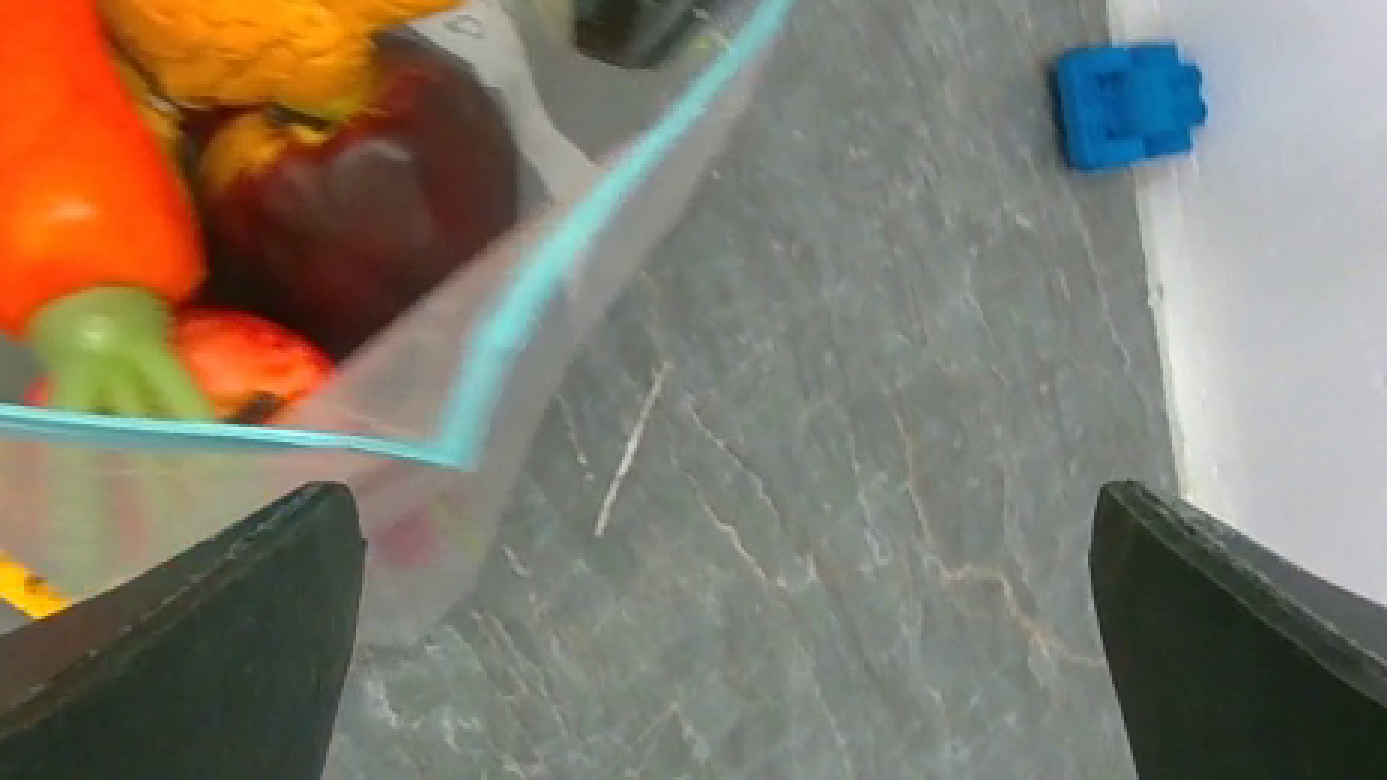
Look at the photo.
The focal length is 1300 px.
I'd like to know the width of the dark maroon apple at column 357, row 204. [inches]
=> I'd estimate 1.7 inches.
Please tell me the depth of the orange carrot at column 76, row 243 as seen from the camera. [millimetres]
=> It's roughly 226 millimetres from the lens.
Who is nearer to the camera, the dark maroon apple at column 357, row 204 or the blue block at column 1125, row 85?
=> Going with the dark maroon apple.
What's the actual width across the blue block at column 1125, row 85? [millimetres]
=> I'd estimate 53 millimetres.
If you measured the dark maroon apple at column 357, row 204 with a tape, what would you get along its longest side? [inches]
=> Best guess, 2.5 inches.
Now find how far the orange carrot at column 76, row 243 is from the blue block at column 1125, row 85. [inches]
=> Around 19.3 inches, point to point.
